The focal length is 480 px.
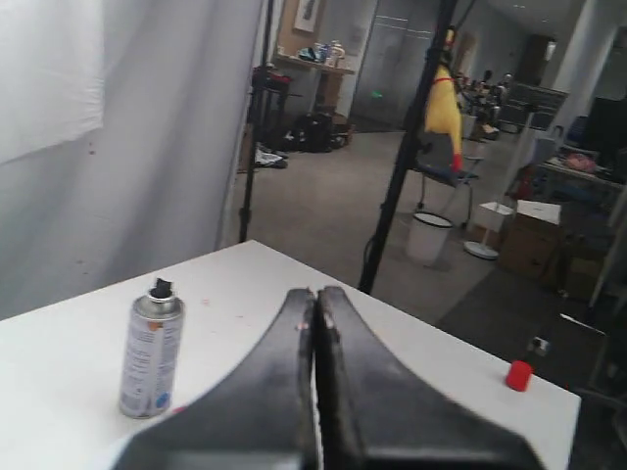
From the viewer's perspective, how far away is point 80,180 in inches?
42.30

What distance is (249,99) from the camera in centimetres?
146.8

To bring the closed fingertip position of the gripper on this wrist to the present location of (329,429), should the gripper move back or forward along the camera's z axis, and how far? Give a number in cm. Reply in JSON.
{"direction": "back", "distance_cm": 3.3}

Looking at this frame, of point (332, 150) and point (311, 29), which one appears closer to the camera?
point (311, 29)

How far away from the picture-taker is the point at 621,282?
3.281 meters

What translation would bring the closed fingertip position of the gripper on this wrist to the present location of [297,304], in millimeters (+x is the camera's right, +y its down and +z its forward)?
(-5, -12, -14)

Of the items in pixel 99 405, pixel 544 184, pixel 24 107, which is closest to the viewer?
pixel 99 405

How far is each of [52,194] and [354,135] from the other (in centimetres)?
451.7

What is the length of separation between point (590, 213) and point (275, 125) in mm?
3048

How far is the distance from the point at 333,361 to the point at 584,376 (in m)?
2.856

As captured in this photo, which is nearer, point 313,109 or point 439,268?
point 439,268

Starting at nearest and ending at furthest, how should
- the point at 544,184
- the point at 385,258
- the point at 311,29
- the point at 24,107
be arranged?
the point at 24,107 → the point at 385,258 → the point at 544,184 → the point at 311,29

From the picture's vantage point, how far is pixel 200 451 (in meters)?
0.051

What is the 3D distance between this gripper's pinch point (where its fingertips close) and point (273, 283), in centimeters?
84.7

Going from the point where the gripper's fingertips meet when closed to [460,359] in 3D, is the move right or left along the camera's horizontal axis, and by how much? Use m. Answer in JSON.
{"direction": "right", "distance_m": 0.253}

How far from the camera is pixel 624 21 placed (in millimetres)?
4517

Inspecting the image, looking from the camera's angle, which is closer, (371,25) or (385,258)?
(385,258)

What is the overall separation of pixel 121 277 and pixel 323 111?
4129mm

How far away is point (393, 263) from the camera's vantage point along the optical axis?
3.363m

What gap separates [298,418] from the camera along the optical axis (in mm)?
62

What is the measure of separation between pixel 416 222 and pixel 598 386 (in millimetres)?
1479

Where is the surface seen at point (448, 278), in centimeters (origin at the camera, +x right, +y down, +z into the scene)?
(93.3, 44.6, 331.0)

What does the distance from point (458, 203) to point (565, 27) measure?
191.3cm

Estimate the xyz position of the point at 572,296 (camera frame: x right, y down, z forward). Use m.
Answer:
(1.845, 0.586, 3.448)

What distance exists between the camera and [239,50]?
4.440 feet

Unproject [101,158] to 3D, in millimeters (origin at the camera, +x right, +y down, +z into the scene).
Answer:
(-475, -125, 1098)

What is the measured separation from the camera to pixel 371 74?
5115 mm
